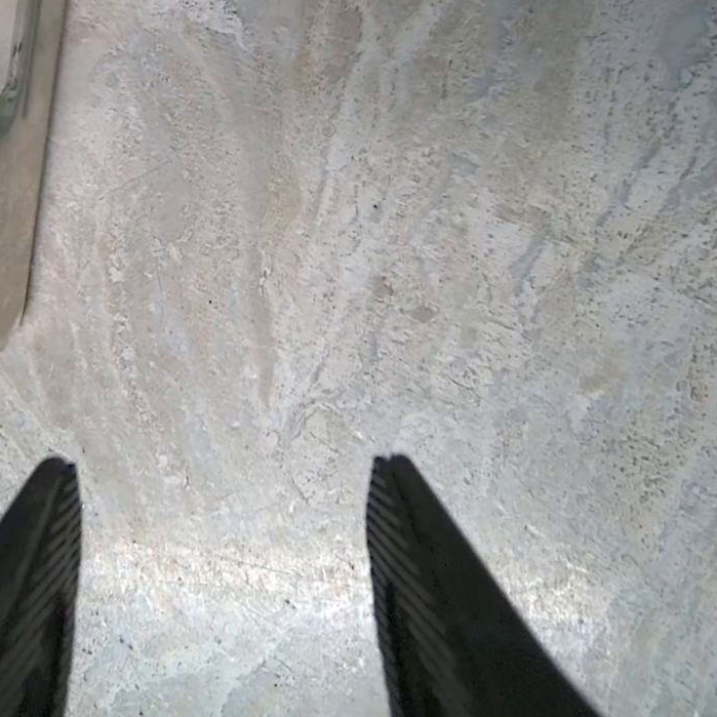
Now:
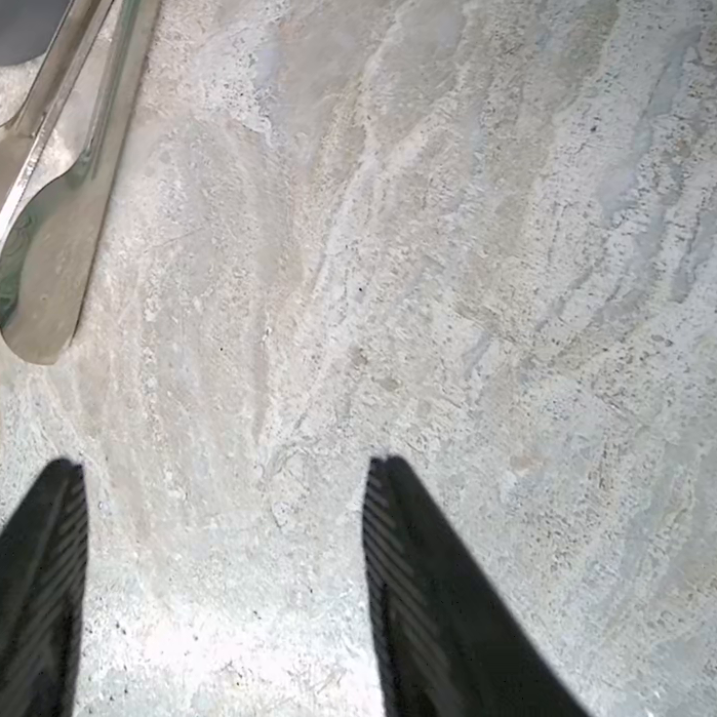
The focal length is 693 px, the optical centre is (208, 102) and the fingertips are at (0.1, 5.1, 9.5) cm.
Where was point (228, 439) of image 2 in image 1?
[231, 407]
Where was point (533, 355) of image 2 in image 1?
[597, 254]
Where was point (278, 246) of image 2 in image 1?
[267, 169]
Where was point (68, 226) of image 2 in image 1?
out of view
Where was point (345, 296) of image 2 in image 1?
[357, 218]
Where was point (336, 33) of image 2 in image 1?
out of view
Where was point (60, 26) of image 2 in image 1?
out of view
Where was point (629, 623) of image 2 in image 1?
out of view
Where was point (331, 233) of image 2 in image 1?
[332, 143]
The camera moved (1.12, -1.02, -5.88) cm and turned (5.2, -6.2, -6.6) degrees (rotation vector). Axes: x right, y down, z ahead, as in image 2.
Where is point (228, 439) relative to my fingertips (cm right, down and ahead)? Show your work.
Match in image 1: (231, 407)
Lens distortion: small, but non-square pixels can throw off triangulation
Depth by eye ~ 26.8 cm
Right of the camera ~ 0.7 cm
Down from the camera ~ 12.2 cm
From the fingertips = (right, down, depth) - fingertips = (0.7, 12.2, 26.8) - (0.1, 5.1, 9.5) = (0.6, 7.1, 17.3) cm
Between the fingers? no
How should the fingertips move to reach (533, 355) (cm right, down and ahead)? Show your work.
Match in image 1: (597, 254)
Lens distortion: small
Corrected for the turn = (597, 254) rotated by (-5.2, 6.2, 6.6) degrees = (689, 388)
Parallax in x = 689 - 533 = 156 px
Pixels from centre = 689 - 208 = 481 px
Depth = (focal length * move right - pixels from centre * move ahead) / parallax = (693 * 1.12 - 481 * (-5.88)) / 156 = (776.16 - (-2828.28)) / 156 = 3604.44 / 156 = 23.1 cm
Right of the camera ~ 10.8 cm
Down from the camera ~ 7.9 cm
From the fingertips = (right, down, depth) - fingertips = (10.8, 7.9, 23.1) - (0.1, 5.1, 9.5) = (10.7, 2.8, 13.6) cm
Between the fingers? no
